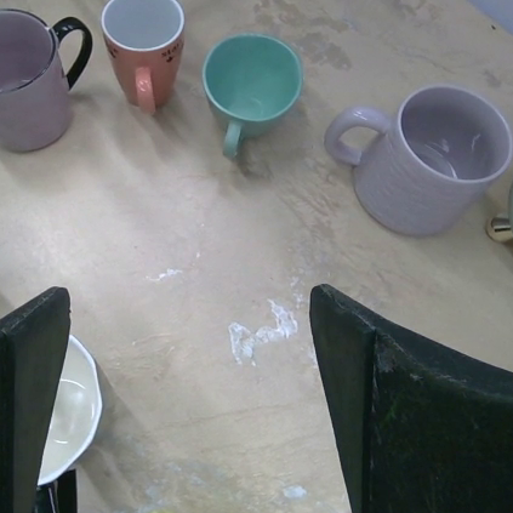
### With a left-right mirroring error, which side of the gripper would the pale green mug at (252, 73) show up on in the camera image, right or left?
Left

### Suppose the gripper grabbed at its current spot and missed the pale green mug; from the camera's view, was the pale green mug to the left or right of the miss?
Right

